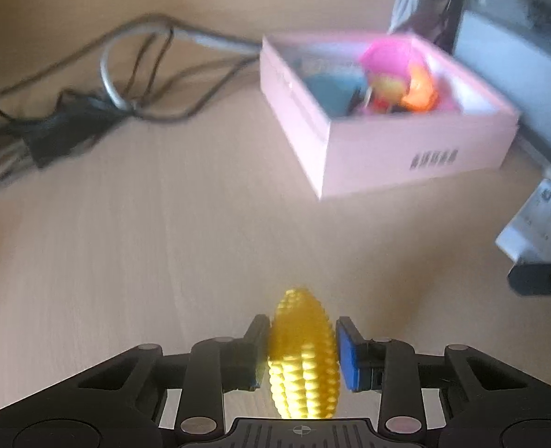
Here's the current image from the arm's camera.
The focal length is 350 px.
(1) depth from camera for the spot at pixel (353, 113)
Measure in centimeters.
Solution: 27.9 centimeters.
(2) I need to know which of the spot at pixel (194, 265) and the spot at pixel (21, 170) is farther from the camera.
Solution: The spot at pixel (21, 170).
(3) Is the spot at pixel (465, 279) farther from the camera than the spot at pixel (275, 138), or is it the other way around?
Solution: The spot at pixel (275, 138).
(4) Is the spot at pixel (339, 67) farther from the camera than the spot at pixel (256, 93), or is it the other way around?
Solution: The spot at pixel (256, 93).
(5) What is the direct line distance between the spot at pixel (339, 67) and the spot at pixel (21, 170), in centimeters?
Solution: 36.5 centimeters.
